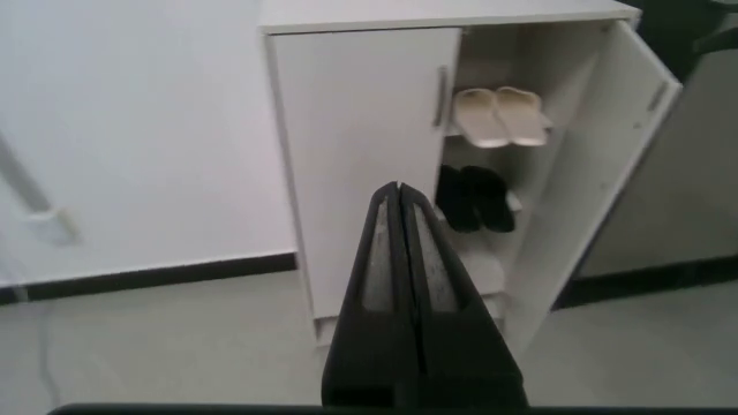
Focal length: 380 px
range to the door at (x=588, y=197) - 61.5 centimetres
the cream slippers at (x=501, y=115) vs the black slippers at (x=475, y=198) nearer - the cream slippers
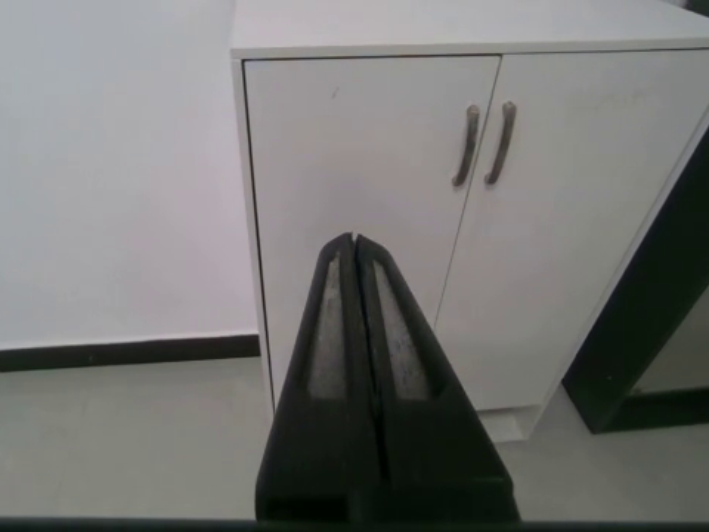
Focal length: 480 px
range to the spot at (x=117, y=294) - 88.1 centimetres
the white cabinet at (x=582, y=222) vs the spot at (x=655, y=374) nearer - the white cabinet at (x=582, y=222)
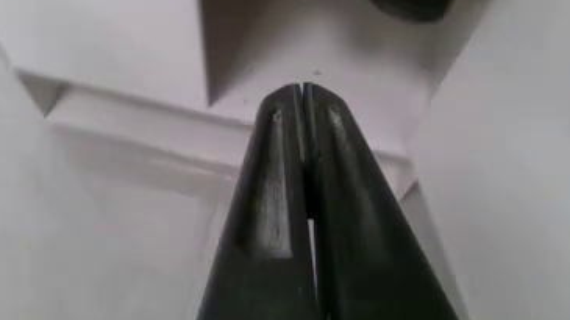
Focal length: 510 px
range to the spot at (x=231, y=105) - 63.1 centimetres
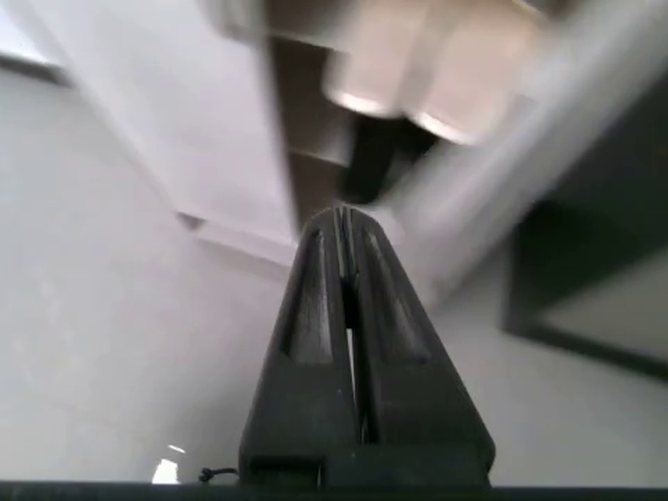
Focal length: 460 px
range to the spot at (x=628, y=267) - 57.8 centimetres
